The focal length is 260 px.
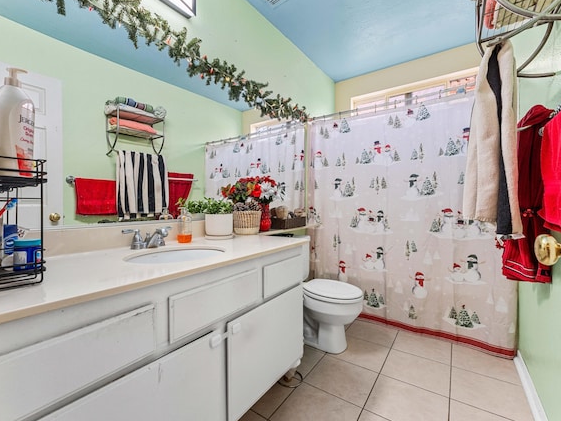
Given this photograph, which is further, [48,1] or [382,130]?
[382,130]

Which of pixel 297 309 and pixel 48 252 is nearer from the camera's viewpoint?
pixel 48 252

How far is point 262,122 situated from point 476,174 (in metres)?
1.51

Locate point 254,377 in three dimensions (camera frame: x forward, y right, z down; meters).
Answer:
(1.14, -0.12, 0.73)

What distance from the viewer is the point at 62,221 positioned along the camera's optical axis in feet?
3.27

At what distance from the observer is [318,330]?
74.7 inches

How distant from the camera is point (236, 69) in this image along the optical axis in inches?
67.8

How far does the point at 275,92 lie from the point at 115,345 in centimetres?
196

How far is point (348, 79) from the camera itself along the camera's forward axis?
313 centimetres

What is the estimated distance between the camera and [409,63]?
2.84 metres

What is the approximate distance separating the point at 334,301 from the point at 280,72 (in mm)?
1792

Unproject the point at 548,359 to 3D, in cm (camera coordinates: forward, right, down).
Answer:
(120, 115, 64)

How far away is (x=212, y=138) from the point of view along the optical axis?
5.11 feet

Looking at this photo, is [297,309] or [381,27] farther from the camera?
[381,27]

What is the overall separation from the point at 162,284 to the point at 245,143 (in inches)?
56.1

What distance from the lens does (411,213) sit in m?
2.00

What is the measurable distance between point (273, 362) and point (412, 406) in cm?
75

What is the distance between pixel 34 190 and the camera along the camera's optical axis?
2.93 ft

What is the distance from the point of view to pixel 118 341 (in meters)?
0.67

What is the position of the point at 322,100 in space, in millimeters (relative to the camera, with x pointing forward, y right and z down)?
(2894, 449, -1205)

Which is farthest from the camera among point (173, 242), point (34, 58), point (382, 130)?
point (382, 130)

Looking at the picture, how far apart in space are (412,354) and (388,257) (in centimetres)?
66

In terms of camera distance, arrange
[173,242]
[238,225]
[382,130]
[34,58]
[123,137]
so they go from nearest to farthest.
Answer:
[34,58] < [123,137] < [173,242] < [238,225] < [382,130]
